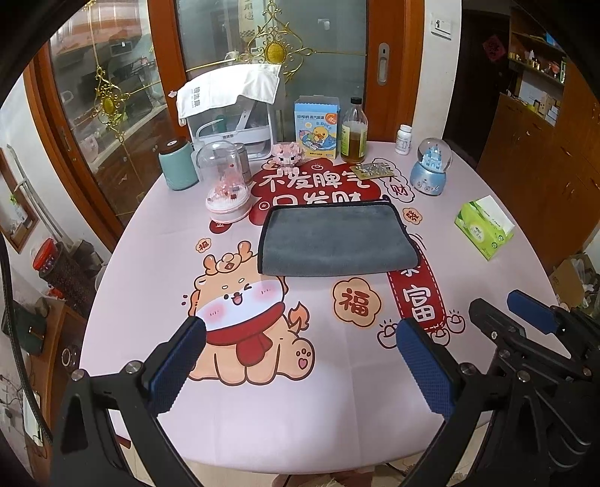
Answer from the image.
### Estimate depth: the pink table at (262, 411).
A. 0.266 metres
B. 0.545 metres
A

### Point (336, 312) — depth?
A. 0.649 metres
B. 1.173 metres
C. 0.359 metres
C

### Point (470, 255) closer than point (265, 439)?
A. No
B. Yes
A

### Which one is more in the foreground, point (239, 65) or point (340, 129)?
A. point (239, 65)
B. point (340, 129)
A

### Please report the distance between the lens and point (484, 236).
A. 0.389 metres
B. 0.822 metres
A

